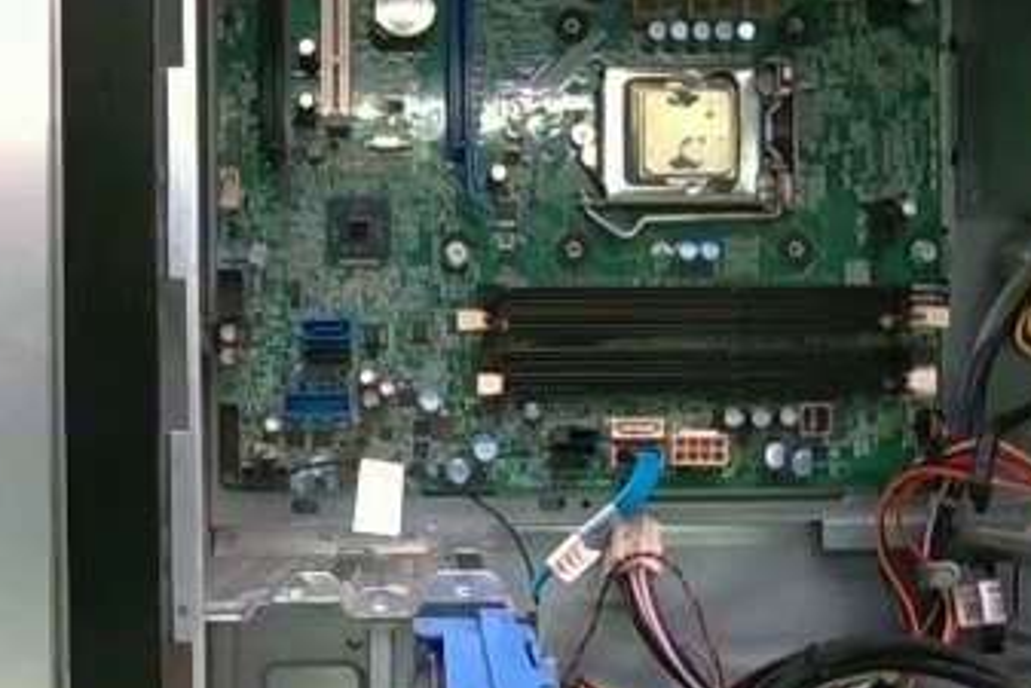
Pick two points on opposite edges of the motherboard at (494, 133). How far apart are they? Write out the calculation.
Actual size ≈ 24.4 cm
Edges: (218, 133), (940, 133)
Size in the image = 940 − 218 = 722 px
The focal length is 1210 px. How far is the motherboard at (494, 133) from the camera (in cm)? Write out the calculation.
Depth = focal length × actual size / size in the image = 1210 × 24.4 / 722 = 40.9 cm
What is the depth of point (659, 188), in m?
0.404
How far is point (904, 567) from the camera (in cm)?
41.0
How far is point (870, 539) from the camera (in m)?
0.413
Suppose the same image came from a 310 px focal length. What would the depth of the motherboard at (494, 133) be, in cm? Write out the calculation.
Depth = focal length × actual size / size in the image = 310 × 24.4 / 722 = 10.5 cm
